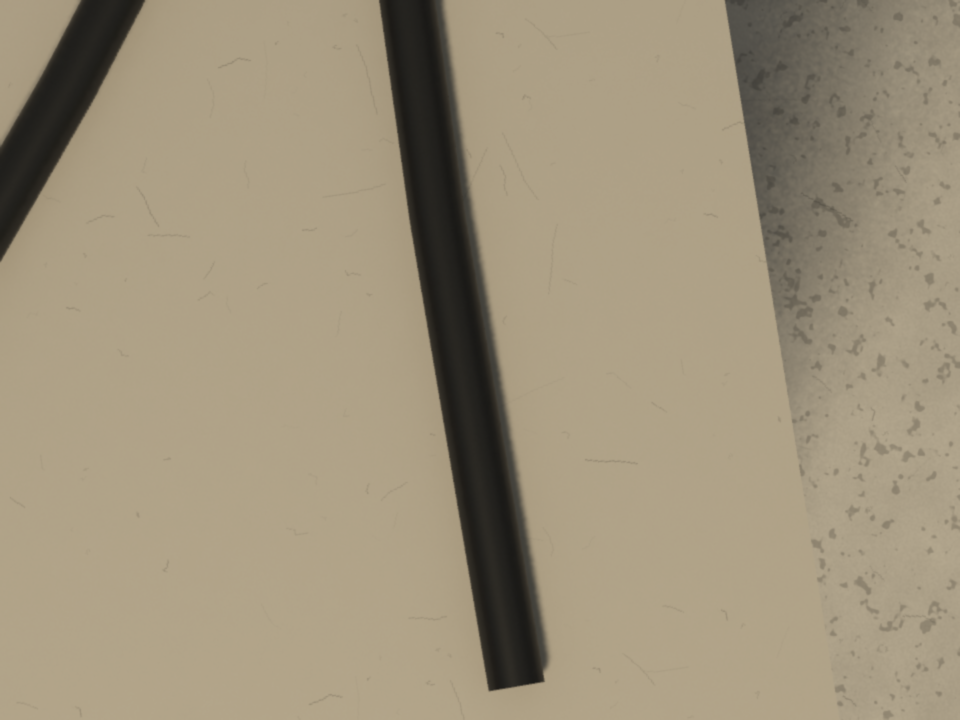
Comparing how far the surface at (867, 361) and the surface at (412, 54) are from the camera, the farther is the surface at (867, 361).
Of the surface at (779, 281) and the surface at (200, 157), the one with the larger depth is the surface at (779, 281).
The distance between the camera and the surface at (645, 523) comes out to 362mm.
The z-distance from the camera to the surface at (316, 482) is 362mm.
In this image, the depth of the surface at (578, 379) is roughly 363mm.
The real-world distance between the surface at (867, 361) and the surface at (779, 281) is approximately 34mm.
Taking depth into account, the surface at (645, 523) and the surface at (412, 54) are 59mm apart.
